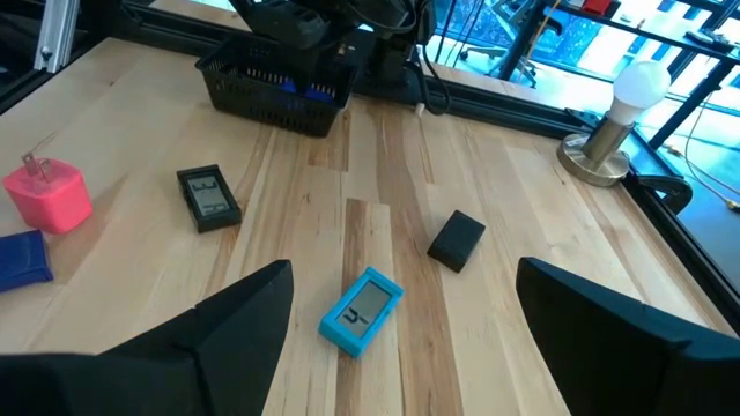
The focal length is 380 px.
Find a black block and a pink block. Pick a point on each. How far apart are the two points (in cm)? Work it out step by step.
Black block: at (458, 240), depth ≈ 34.9 cm
Pink block: at (49, 193), depth ≈ 24.6 cm
Gap in the image plane ≈ 29.6 cm
Depth gap = 34.9 - 24.6 = 10.3 cm
Total distance = √(gap in the image plane² + depth gap²) = √(29.6² + 10.3²) = 31.3 cm
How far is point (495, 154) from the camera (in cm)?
51.6
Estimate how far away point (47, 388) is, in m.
0.04
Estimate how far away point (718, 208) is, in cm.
252.2
